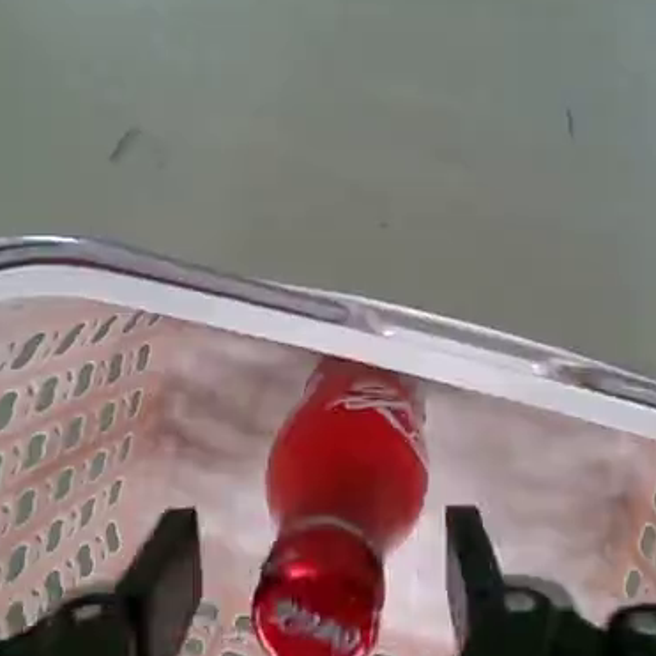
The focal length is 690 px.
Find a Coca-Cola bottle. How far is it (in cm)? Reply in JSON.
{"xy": [336, 499], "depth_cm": 17.9}
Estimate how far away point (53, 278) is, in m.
0.155
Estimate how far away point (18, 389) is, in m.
0.216
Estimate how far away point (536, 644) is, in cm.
9.4
